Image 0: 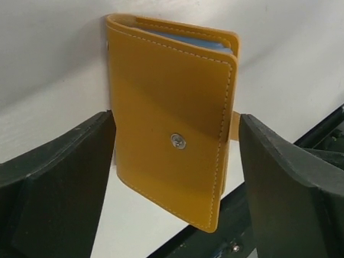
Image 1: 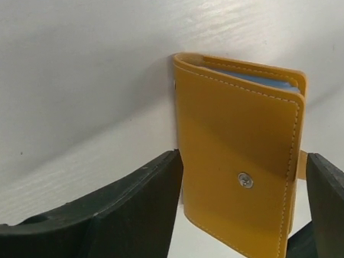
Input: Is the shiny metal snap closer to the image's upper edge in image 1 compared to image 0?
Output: no
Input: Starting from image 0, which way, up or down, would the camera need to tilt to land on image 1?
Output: up
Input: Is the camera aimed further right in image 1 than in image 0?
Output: no
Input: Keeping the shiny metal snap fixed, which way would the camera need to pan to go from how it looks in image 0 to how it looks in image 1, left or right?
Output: left
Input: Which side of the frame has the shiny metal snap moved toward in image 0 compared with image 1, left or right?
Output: left
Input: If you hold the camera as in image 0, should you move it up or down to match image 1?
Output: up
